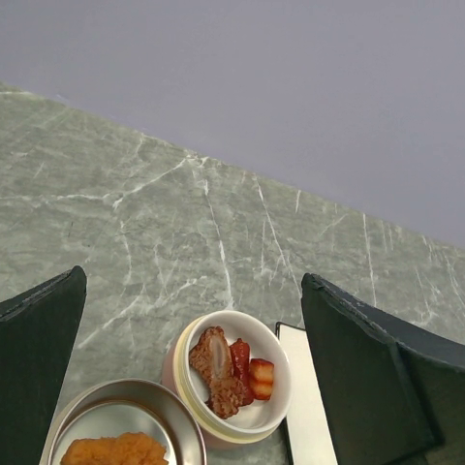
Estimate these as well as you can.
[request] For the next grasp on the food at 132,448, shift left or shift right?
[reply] left
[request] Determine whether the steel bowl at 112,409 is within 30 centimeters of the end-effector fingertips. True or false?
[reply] true
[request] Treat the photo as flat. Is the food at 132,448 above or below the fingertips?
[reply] below
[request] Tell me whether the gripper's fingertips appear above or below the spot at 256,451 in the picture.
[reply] above
